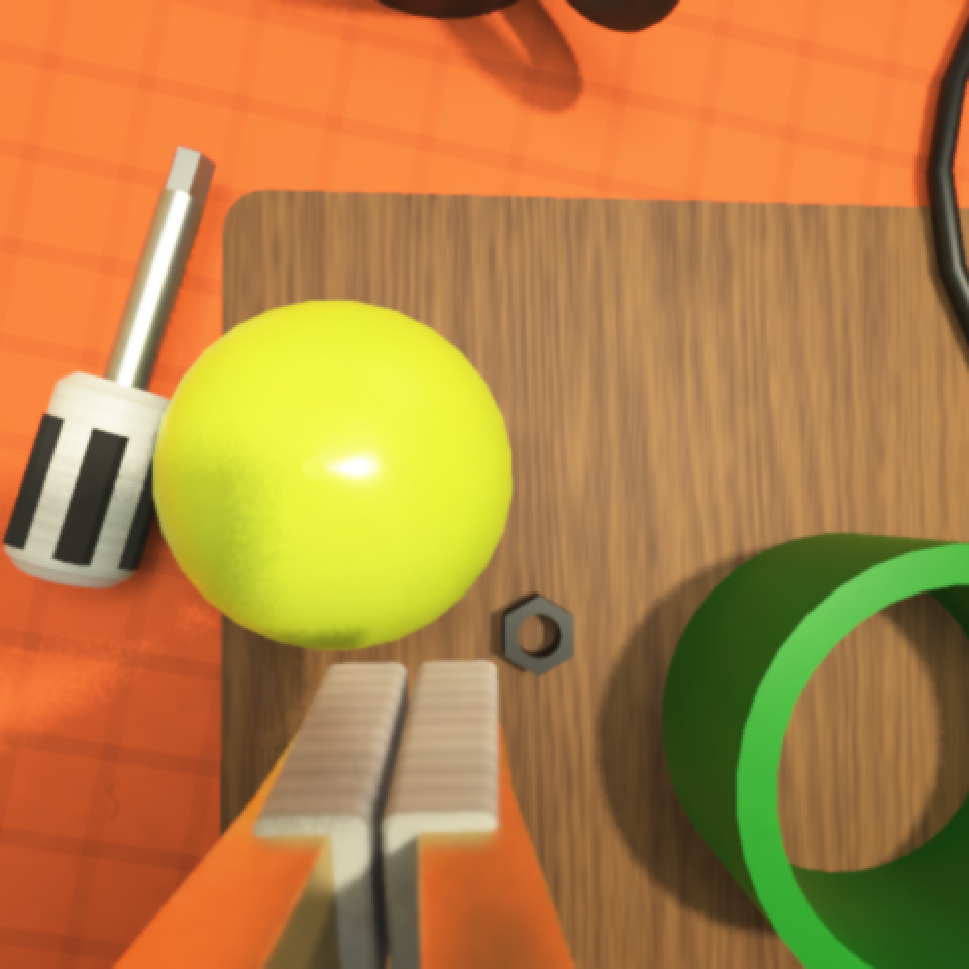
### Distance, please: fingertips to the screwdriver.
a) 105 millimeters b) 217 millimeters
a

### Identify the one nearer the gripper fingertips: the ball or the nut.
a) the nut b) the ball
b

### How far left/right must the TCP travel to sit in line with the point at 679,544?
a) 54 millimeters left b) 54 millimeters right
b

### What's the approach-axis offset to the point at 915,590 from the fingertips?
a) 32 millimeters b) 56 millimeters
b

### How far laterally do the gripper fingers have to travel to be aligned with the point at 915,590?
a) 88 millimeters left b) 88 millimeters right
b

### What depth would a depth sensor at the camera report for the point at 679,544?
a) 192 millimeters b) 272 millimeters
a

